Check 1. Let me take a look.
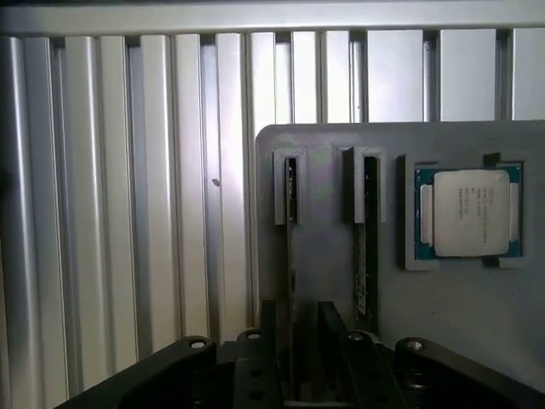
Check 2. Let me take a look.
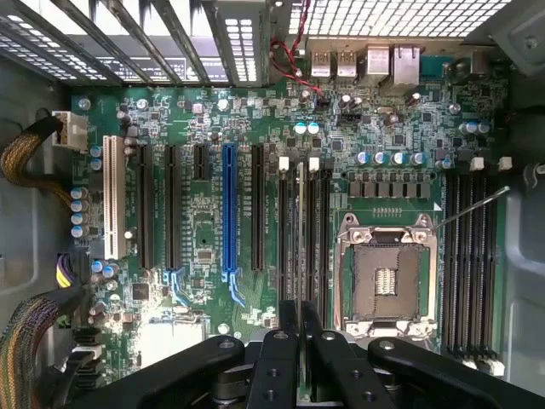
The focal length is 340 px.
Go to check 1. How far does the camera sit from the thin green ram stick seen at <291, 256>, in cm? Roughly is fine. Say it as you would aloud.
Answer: sixteen centimetres
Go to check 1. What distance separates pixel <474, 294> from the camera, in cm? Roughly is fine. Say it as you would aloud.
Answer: eighteen centimetres
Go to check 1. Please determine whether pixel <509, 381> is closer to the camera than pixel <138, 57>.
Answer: yes
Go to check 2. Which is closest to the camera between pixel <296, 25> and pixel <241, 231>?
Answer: pixel <296, 25>
